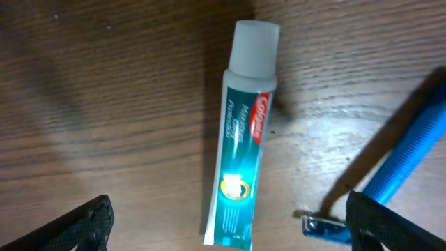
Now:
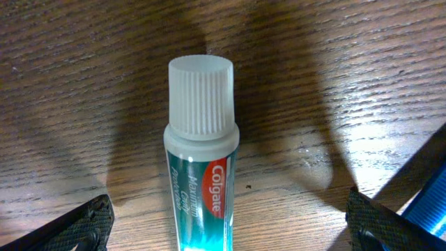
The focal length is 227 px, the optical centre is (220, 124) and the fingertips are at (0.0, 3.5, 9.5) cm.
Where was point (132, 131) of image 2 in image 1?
[189, 81]
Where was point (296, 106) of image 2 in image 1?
[314, 66]
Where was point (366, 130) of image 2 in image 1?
[364, 87]
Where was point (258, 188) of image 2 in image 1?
[279, 134]
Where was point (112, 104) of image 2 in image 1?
[177, 58]
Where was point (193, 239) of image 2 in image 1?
[233, 164]
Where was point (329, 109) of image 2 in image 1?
[338, 69]
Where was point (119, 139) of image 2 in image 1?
[178, 88]
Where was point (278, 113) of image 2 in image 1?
[301, 71]
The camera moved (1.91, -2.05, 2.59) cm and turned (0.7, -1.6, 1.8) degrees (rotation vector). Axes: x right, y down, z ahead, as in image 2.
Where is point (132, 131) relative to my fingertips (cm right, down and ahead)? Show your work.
Match in image 1: (189, 81)
Lens distortion: small
Corrected for the turn = (189, 81) rotated by (-0.7, 1.6, -1.8) degrees = (194, 85)
Parallax in x = 194 - 132 = 62 px
Pixels from centre = 194 - 220 = -26 px
Depth = (focal length * move right - pixels from centre * move ahead) / parallax = (227 * 1.91 - (-26) * 2.59) / 62 = (433.57 - (-67.34)) / 62 = 500.91 / 62 = 8.1 cm
Right of the camera = (x - centre x) * depth / focal length = (132 - 220) * 8.1 / 227 = -3.1 cm
Down from the camera = (y - centre y) * depth / focal length = (131 - 124) * 8.1 / 227 = 0.2 cm
Offset = (right, down, depth) - fingertips = (-3.1, 0.2, 8.1) - (0.0, 3.5, 9.5) = (-3.1, -3.3, -1.4) cm
Would the fingertips close on that exact spot? no
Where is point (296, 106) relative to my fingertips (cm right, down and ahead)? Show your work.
Match in image 1: (314, 66)
Lens distortion: small
Corrected for the turn = (314, 66) rotated by (-0.7, 1.6, -1.8) degrees = (319, 65)
Parallax in y = 65 - 106 = -41 px
Pixels from centre = 65 - 124 = -59 px
Depth = (focal length * move down - pixels from centre * move ahead) / parallax = (227 * (-2.05) - (-59) * 2.59) / (-41) = (-465.35 - (-152.81)) / (-41) = -312.54 / (-41) = 7.6 cm
Right of the camera = (x - centre x) * depth / focal length = (296 - 220) * 7.6 / 227 = 2.5 cm
Down from the camera = (y - centre y) * depth / focal length = (106 - 124) * 7.6 / 227 = -0.6 cm
Offset = (right, down, depth) - fingertips = (2.5, -0.6, 7.6) - (0.0, 3.5, 9.5) = (2.5, -4.1, -1.9) cm
Would the fingertips close on that exact spot? no
